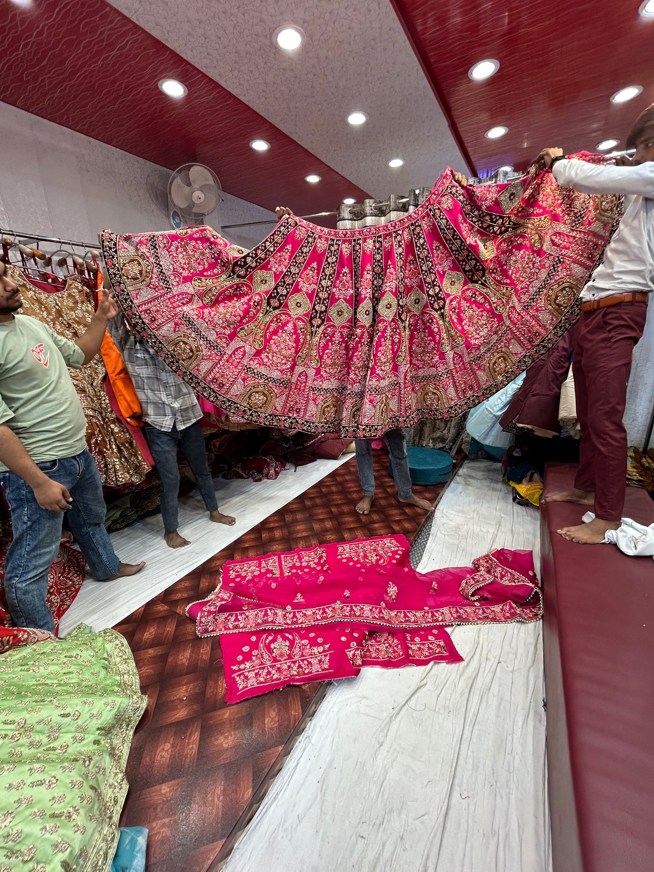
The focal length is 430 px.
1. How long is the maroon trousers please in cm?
It comes to about 88 cm.
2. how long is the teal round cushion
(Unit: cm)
Probably 47 cm.
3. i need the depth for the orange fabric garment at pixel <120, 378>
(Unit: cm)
Close to 229 cm.
